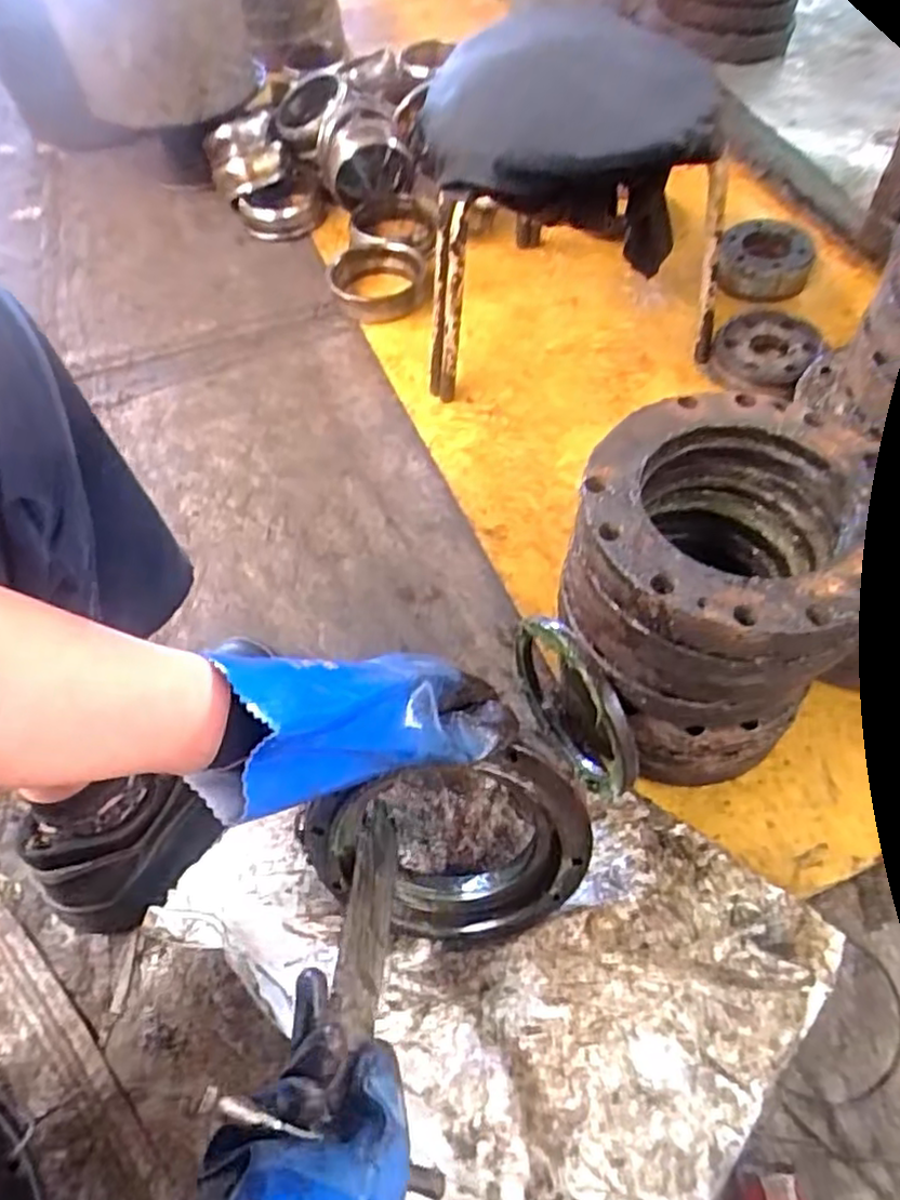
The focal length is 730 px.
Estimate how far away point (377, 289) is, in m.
0.990
